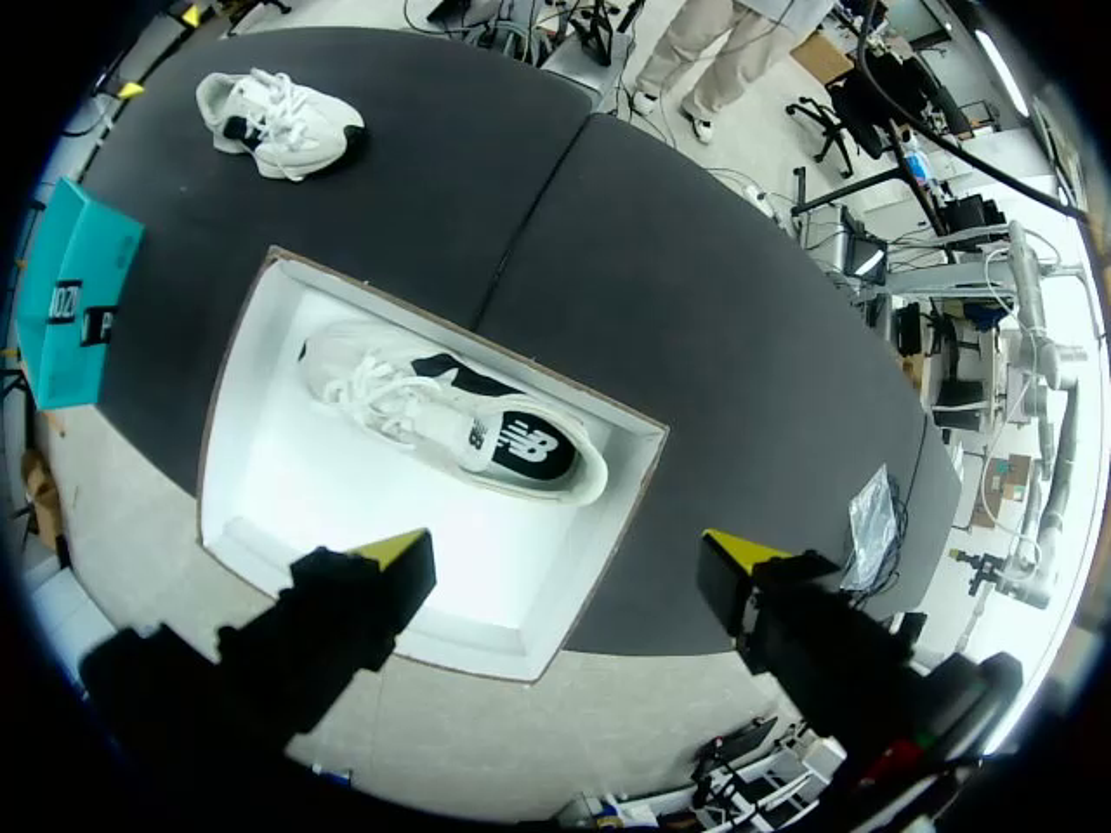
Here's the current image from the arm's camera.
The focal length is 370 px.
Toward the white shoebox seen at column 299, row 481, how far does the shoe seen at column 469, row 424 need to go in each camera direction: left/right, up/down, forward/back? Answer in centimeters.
left by 20.8 cm, down by 6.5 cm, forward by 3.4 cm
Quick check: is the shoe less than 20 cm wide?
yes
